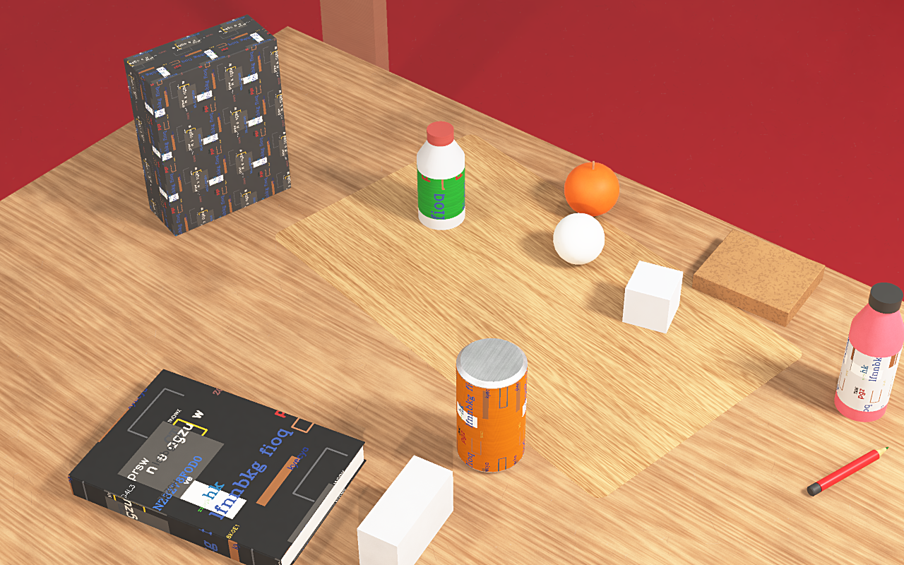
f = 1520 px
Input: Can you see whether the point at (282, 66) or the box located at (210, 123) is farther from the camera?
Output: The point at (282, 66), I'd say.
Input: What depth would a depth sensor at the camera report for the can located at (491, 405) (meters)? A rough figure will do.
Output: 1.4 m, roughly.
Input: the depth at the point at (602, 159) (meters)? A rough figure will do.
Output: It's 3.4 m away.
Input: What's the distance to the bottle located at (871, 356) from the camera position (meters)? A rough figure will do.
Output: 1.4 m, roughly.
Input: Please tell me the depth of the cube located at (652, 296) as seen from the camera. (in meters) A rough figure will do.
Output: The depth is 1.6 m.
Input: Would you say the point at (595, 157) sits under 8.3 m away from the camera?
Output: Yes
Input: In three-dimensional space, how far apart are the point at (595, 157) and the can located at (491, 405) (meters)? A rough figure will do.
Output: Around 2.1 m.
